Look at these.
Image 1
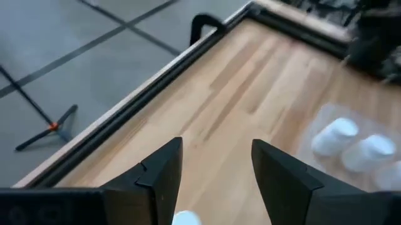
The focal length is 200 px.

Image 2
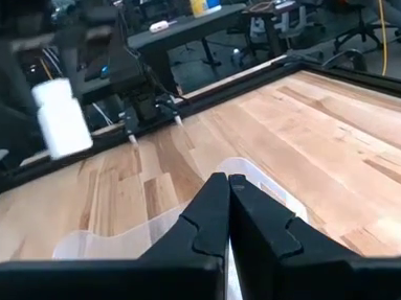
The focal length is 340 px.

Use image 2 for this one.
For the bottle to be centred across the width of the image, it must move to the right.
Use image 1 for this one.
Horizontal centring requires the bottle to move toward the left.
